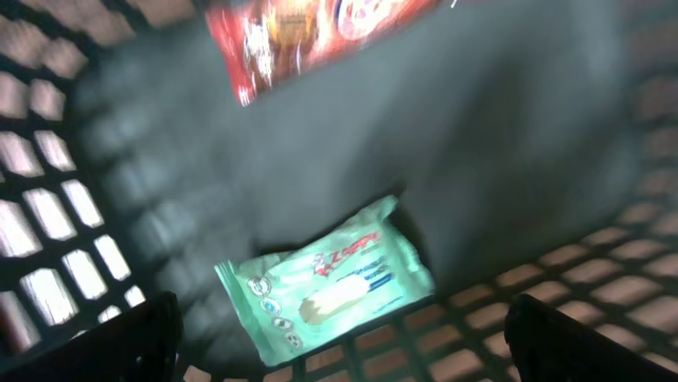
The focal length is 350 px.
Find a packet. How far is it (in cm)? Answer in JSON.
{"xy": [309, 292], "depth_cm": 22.2}
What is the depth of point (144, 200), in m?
0.221
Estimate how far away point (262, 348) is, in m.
0.226
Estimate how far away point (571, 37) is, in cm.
23.7
